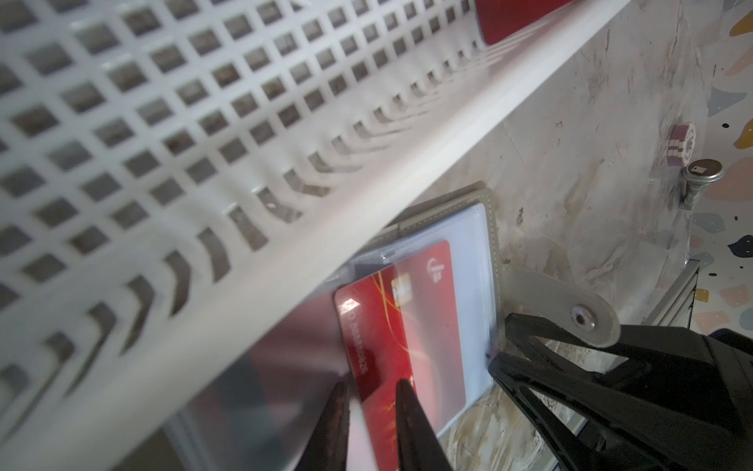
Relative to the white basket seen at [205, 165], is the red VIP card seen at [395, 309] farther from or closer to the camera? farther
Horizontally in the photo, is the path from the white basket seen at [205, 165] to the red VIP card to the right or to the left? right
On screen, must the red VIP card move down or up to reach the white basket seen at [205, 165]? up
